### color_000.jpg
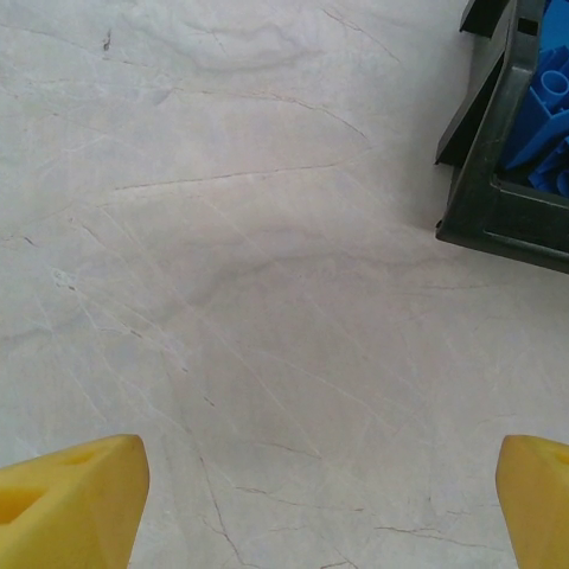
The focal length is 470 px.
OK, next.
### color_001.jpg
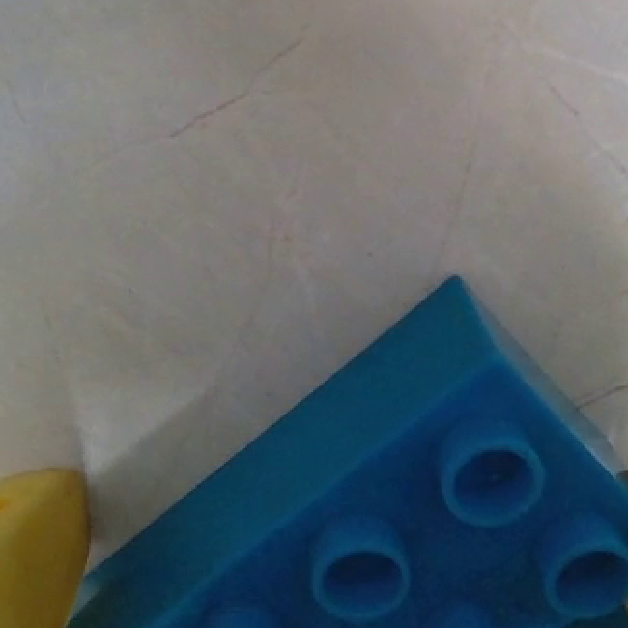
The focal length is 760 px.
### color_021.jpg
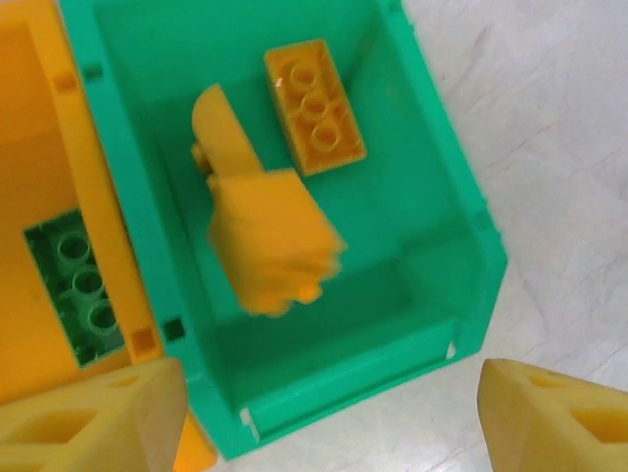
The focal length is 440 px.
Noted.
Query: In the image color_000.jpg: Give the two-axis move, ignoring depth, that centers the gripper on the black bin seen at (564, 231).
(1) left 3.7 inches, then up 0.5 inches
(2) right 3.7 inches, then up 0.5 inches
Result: 2
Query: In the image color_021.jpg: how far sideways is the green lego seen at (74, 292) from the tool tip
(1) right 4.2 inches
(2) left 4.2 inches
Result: 2
